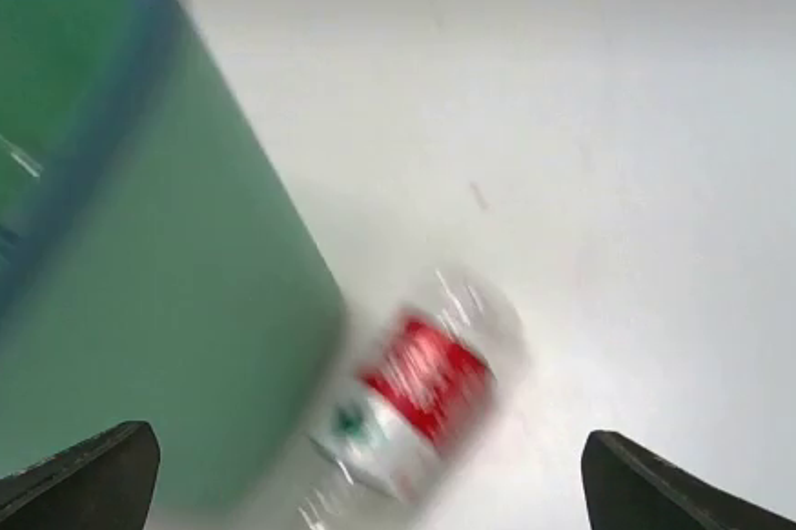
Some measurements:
fingertip-to-bottle distance (centimetres):
22.8
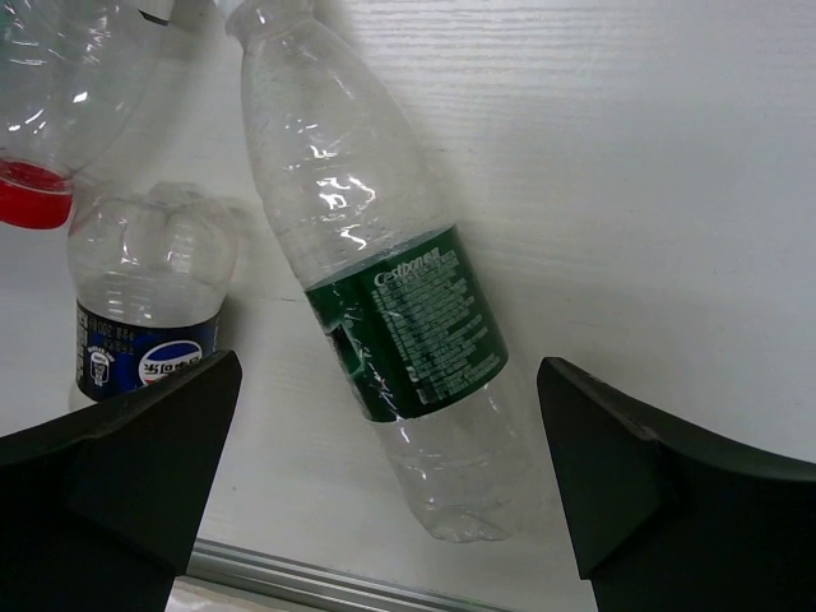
fingertip-to-bottle at (x=151, y=258) distance (centimetres):
10.7
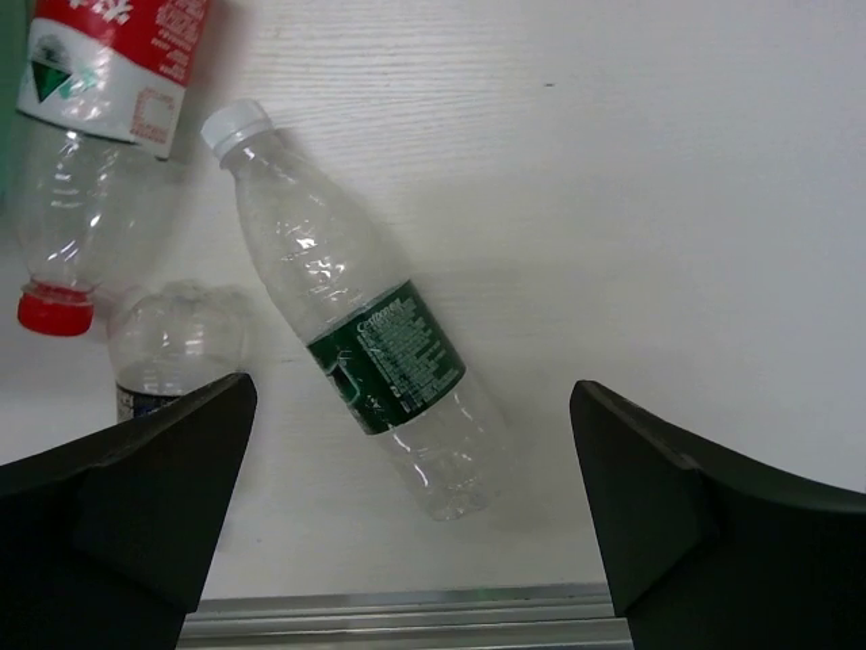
fingertip-to-bottle at (x=334, y=280) distance (centimetres):
15.9
